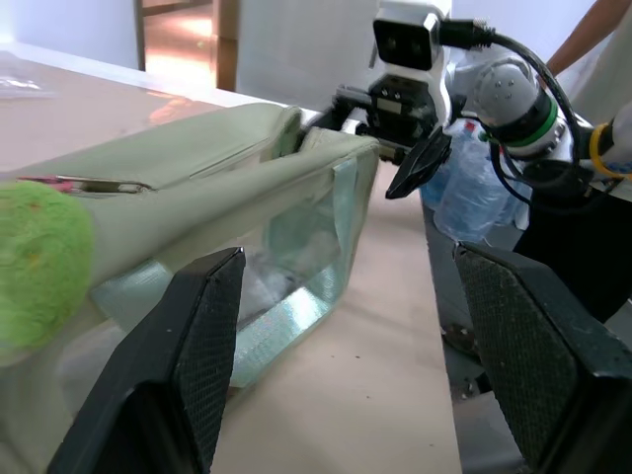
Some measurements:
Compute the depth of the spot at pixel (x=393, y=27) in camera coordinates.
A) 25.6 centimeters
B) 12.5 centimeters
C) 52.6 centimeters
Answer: A) 25.6 centimeters
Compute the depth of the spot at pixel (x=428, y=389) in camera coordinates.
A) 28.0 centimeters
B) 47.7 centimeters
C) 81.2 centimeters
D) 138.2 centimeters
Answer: A) 28.0 centimeters
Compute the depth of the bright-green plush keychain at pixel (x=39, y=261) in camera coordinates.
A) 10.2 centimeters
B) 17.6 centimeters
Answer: A) 10.2 centimeters
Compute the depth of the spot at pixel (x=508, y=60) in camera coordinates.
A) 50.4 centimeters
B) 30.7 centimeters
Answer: B) 30.7 centimeters
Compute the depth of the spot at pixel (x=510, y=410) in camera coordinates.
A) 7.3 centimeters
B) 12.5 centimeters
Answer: A) 7.3 centimeters
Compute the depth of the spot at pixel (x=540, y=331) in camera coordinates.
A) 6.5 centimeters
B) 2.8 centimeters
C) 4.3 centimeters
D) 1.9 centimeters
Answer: A) 6.5 centimeters
